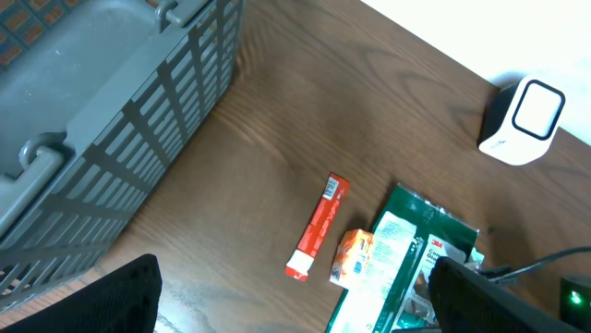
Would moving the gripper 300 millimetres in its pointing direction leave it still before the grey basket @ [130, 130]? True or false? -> False.
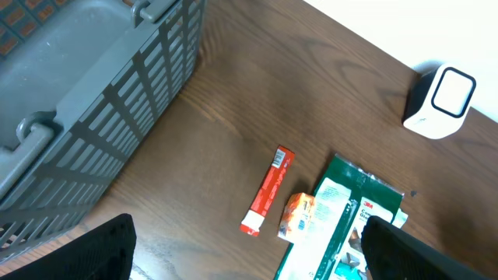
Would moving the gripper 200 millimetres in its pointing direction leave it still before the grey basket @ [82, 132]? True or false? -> False.
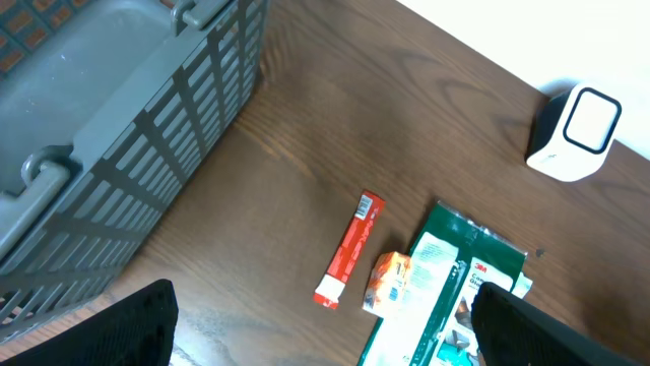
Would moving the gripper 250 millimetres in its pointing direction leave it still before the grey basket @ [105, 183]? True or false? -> False.
